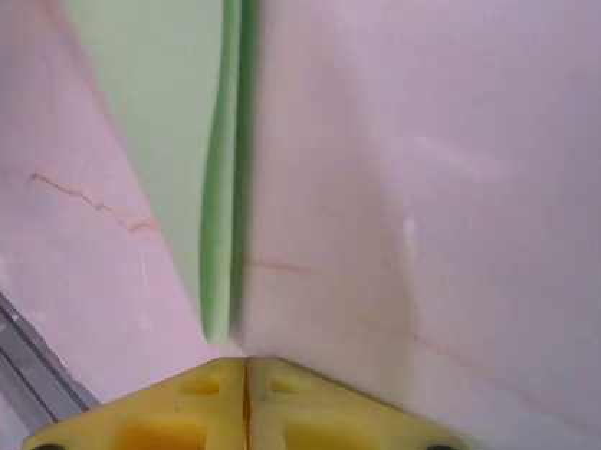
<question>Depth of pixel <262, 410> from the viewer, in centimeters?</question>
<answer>7.4cm</answer>
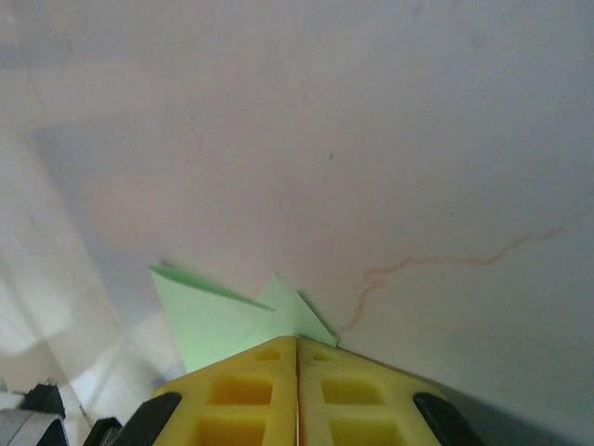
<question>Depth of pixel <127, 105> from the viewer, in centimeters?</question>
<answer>10.6cm</answer>
